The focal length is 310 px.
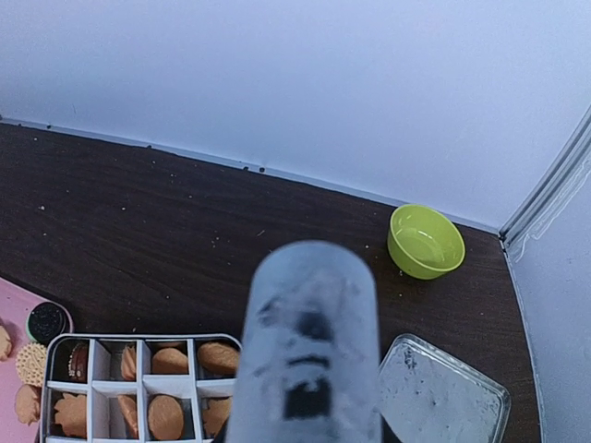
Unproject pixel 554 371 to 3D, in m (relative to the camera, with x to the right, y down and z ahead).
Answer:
(0.390, 0.233, 0.329)

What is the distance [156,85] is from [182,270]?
29.6cm

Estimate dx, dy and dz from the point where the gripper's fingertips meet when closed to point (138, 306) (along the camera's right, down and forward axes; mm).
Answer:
(-178, 41, 209)

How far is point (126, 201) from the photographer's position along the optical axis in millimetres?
394

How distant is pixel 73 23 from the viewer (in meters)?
0.35

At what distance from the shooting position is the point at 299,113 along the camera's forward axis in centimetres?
44.0

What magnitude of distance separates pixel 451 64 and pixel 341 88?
6.15 inches

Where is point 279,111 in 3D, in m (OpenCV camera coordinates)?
(-0.030, -0.159, 0.441)

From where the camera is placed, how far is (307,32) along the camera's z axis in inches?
13.88

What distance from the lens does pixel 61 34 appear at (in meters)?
0.36

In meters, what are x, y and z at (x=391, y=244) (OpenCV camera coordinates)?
(0.116, 0.032, 0.389)

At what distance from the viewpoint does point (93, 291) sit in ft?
0.98

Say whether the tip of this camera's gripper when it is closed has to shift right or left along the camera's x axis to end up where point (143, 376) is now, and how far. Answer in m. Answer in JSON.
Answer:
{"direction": "left", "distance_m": 0.133}

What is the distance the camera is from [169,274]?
1.105 feet

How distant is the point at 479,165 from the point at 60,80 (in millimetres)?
756

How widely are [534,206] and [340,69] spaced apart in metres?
0.43

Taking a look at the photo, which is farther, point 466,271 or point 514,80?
point 466,271

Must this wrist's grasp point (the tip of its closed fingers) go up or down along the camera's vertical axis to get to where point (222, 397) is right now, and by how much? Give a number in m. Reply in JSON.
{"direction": "down", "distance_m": 0.096}

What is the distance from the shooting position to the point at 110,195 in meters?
0.40

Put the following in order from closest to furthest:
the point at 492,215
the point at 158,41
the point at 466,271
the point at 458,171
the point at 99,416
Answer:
1. the point at 99,416
2. the point at 158,41
3. the point at 466,271
4. the point at 458,171
5. the point at 492,215

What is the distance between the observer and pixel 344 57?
37.0 centimetres

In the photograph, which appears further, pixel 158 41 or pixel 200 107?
pixel 200 107

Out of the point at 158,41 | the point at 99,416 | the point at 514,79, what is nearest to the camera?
the point at 99,416

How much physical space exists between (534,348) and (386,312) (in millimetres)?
310

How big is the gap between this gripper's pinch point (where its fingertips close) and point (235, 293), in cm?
26.0

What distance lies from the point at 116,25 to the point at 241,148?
29.1 centimetres

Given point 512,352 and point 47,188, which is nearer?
point 512,352
